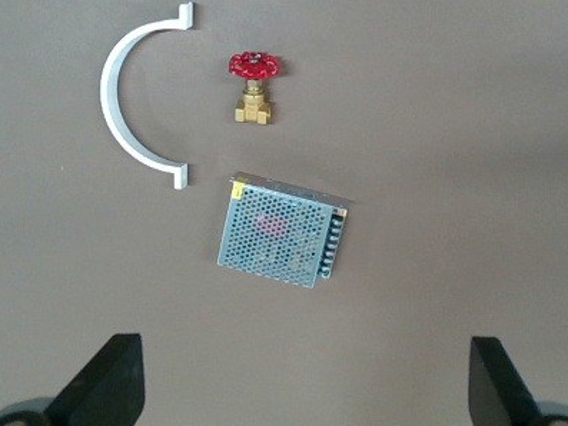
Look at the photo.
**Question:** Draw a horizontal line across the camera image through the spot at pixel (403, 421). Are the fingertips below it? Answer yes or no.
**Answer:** no

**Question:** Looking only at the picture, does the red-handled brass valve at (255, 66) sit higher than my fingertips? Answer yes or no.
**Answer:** yes

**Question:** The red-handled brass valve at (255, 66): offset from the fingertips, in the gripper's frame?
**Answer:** left 0.077 m; up 0.119 m; forward 0.408 m

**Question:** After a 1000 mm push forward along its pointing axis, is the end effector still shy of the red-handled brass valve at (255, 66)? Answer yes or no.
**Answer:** no

